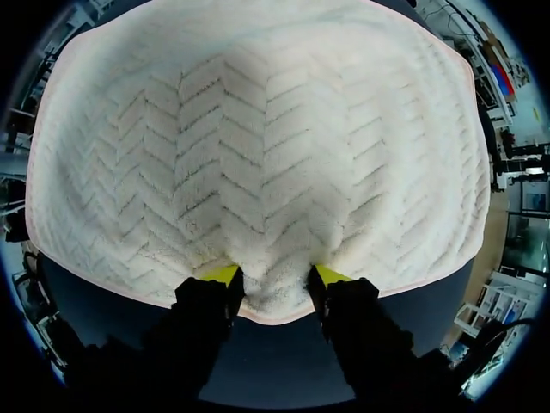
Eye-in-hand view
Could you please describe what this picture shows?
A wide-angle view shows a gripper with two yellow-tipped black fingers at the edge of a pale textured cloth, with a cluttered room visible around the sides.
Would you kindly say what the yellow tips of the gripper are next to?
The yellow tips are next to the near edge of the pale, zigzag-patterned fabric.
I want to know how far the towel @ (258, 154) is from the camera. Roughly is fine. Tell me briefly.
About 9 cm.
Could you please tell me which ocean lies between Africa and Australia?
The Indian Ocean lies between Africa and Australia.
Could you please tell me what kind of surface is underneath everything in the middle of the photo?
A dark, smooth surface.
